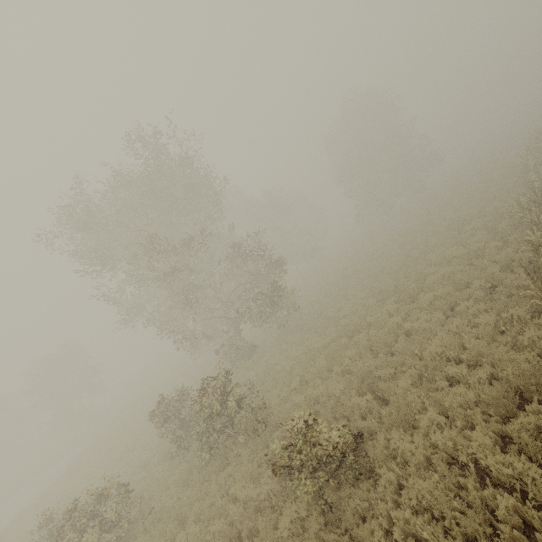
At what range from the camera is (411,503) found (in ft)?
17.5

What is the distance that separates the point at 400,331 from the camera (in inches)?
431

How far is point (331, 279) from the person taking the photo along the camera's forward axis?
27469 mm

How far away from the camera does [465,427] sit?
620 cm

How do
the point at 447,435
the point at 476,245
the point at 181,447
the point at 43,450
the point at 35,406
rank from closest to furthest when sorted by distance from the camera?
the point at 447,435
the point at 181,447
the point at 476,245
the point at 35,406
the point at 43,450

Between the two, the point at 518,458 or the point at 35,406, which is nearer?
the point at 518,458

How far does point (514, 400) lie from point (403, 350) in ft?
11.7

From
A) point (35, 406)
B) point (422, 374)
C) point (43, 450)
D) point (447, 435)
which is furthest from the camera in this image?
point (43, 450)

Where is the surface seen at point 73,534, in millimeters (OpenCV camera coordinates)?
(-6214, 8289, 8516)

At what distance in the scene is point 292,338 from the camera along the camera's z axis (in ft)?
58.6

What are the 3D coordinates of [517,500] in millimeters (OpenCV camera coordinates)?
(4089, 3808, 4488)

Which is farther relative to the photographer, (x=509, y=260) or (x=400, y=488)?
(x=509, y=260)

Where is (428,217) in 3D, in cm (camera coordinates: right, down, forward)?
(1459, -500, 2517)

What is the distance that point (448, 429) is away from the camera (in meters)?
6.17

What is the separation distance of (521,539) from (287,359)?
11.9 metres

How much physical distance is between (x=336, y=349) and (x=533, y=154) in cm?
2097

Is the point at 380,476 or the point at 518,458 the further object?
the point at 380,476
